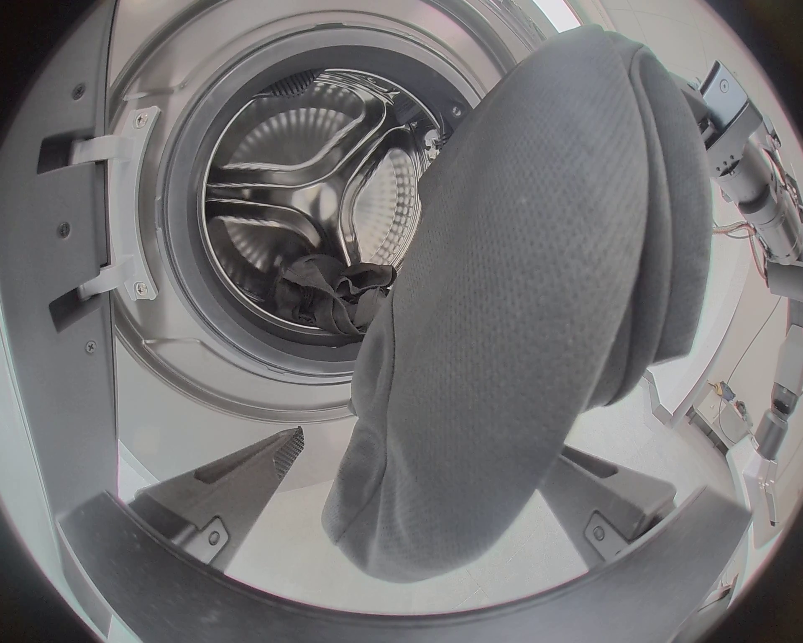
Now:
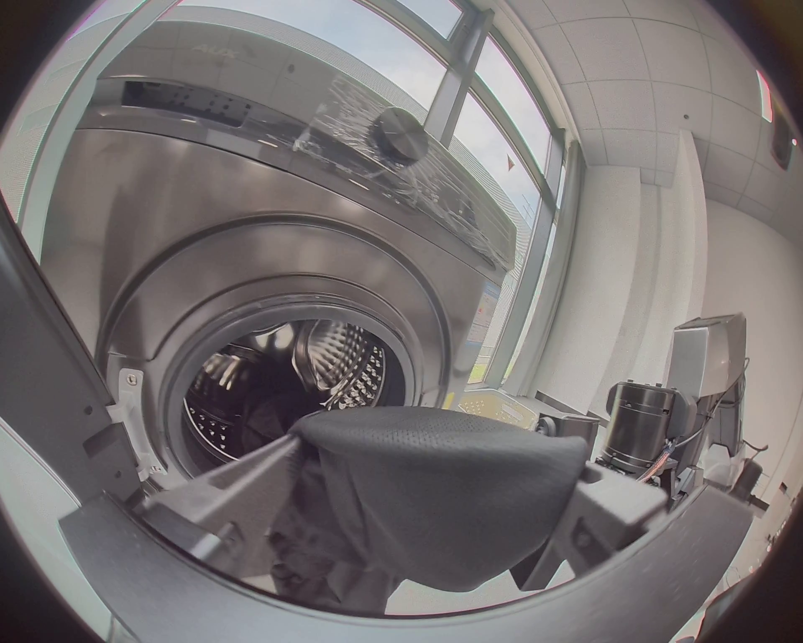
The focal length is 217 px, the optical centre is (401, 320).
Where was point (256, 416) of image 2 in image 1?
[295, 269]
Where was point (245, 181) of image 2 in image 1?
out of view
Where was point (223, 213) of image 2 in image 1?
out of view
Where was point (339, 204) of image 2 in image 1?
out of view
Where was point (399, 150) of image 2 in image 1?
out of view
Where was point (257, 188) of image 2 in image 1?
out of view
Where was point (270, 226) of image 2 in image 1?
out of view
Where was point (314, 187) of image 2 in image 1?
out of view
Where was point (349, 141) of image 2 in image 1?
out of view
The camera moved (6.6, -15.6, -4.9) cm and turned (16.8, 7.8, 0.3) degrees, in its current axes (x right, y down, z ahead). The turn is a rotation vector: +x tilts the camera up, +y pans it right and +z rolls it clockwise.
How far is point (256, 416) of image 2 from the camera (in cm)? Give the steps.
In image 1: (295, 269)
Lens distortion: too large to triangulate
Depth by eye: about 31.6 cm
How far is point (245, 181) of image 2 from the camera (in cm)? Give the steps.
In image 1: out of view, so can't triangulate
Depth by eye: about 11.8 cm
